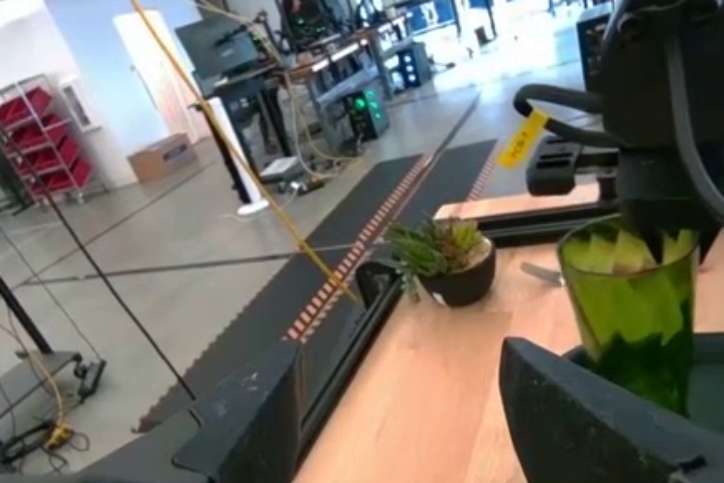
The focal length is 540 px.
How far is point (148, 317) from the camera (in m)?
3.16
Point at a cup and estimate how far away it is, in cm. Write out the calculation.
Position in the image: (631, 291)
Endpoints: (576, 310), (693, 318)
Span in pixels = sqrt((693 - 576)^2 + (318 - 310)^2) = 117 px
True span ≈ 8.2 cm
Distance = focal length * true span / span in pixels = 540 * 8.2 / 117 = 37.8 cm
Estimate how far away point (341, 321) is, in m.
2.39
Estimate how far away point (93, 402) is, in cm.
250.0
